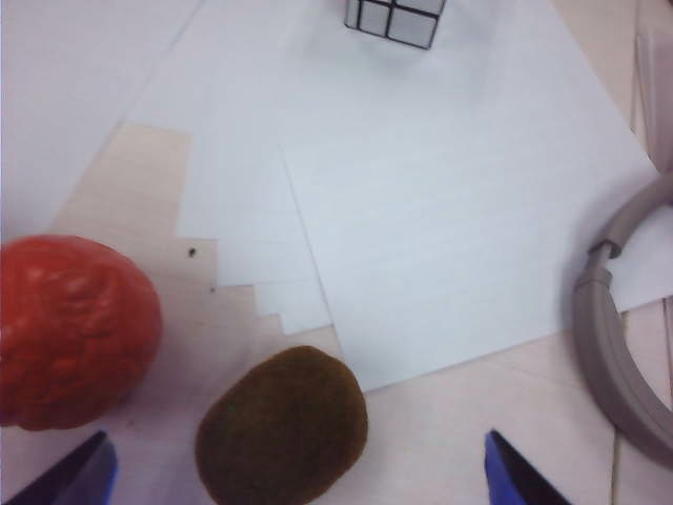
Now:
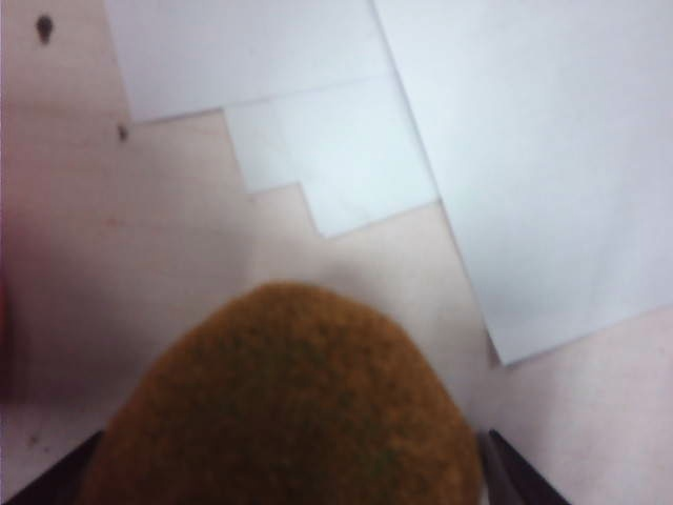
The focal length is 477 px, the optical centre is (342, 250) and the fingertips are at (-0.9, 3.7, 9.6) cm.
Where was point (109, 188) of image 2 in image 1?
[202, 310]
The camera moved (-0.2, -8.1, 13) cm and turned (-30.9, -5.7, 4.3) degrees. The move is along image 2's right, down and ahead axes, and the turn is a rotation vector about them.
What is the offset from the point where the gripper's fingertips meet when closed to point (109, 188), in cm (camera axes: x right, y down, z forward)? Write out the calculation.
In image 1: (202, 310)
Lens distortion: small
Without the rotation = (202, 310) rotated by (30.9, 5.7, -4.3) degrees = (240, 52)
Disparity in y = 52 − 188 = -136 px
Pixels from centre = 52 − 250 = -198 px
Depth = (focal length × move down − pixels from centre × move ahead) / disparity = (477 × (-8.1) − (-198) × 13) / (-136) = (-3863.7 − (-2574)) / (-136) = -1289.7 / (-136) = 9.5 cm
Right of the camera = (x − centre x) × depth / focal length = (109 − 342) × 9.5 / 477 = -4.6 cm
Down from the camera = (y − centre y) × depth / focal length = (188 − 250) × 9.5 / 477 = -1.2 cm
From the fingertips = (right, down, depth) − fingertips = (-4.6, -1.2, 9.5) − (-0.9, 3.7, 9.6) = (-3.7, -4.9, -0.1) cm
Between the fingers? no
